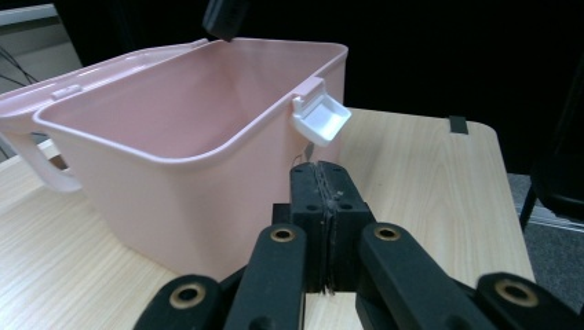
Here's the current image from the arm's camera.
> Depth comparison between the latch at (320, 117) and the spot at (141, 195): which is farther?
the latch at (320, 117)
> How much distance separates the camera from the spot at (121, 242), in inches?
10.3 in
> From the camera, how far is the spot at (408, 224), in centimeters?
26.7 cm
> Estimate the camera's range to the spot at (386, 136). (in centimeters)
38.9 cm
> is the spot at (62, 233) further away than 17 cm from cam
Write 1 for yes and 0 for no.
1
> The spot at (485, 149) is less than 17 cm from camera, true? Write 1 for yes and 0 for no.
0
